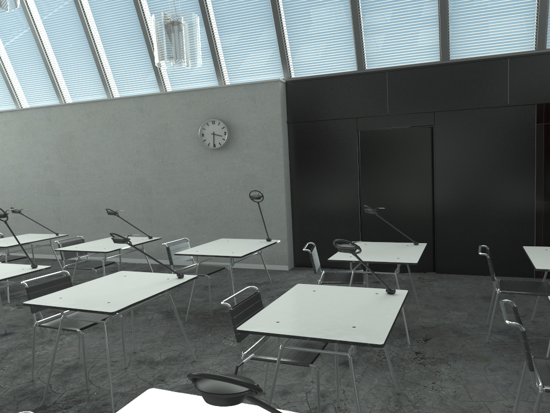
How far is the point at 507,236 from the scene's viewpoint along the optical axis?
5566 mm

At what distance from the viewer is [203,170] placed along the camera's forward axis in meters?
6.75

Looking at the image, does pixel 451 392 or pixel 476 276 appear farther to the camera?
pixel 476 276

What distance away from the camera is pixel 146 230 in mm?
7244

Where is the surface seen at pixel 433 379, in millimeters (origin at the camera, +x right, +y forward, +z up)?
(1033, 3112, -1132)

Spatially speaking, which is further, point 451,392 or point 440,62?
point 440,62

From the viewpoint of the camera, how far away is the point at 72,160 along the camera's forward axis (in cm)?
764

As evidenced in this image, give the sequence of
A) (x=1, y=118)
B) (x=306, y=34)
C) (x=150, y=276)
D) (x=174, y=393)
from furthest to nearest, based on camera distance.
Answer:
(x=1, y=118)
(x=306, y=34)
(x=150, y=276)
(x=174, y=393)

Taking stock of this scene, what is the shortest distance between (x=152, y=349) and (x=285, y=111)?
370 centimetres

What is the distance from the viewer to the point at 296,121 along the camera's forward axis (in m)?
6.37

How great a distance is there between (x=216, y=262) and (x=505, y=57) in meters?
4.49

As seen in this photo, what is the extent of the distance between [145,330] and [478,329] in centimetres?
287

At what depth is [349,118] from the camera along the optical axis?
6096 millimetres

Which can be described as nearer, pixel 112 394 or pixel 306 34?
pixel 112 394

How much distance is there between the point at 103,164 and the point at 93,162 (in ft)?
0.63

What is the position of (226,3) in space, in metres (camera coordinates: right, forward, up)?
(-0.64, 6.23, 2.65)

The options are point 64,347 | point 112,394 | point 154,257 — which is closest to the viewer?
point 112,394

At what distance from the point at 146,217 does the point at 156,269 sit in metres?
0.86

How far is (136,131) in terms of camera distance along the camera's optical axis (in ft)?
23.4

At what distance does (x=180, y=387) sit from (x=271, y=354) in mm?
913

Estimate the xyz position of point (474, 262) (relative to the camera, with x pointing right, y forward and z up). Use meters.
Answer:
(2.41, 5.74, -0.67)

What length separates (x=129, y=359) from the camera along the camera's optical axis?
3645mm

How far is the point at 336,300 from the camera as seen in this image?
269 cm
